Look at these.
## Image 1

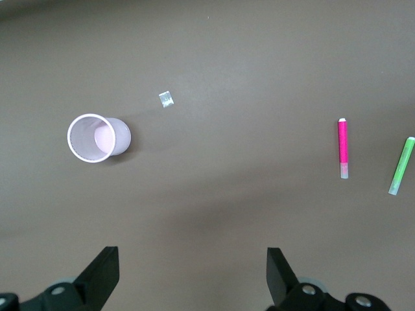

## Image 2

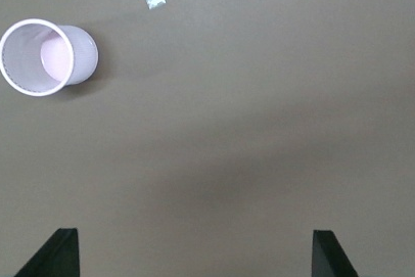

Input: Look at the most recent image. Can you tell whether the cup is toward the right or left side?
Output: Left
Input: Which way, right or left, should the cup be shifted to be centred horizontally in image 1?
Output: Right
